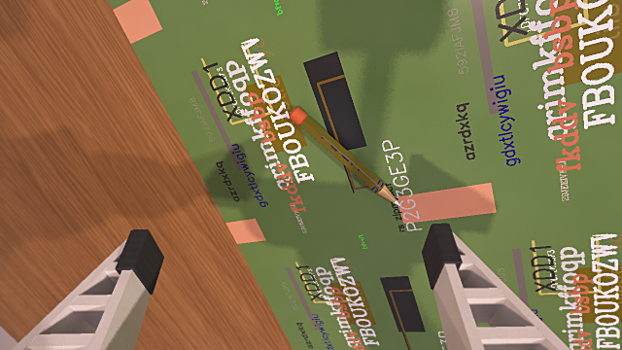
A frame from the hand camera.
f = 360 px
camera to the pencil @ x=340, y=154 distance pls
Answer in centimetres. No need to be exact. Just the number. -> 21
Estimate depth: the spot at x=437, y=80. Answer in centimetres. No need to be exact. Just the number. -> 19
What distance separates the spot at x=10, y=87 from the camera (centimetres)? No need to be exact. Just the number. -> 28
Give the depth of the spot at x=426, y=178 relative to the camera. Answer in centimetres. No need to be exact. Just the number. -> 22
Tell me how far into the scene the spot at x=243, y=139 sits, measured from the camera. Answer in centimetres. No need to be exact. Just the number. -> 24
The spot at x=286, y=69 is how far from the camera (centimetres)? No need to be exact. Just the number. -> 21
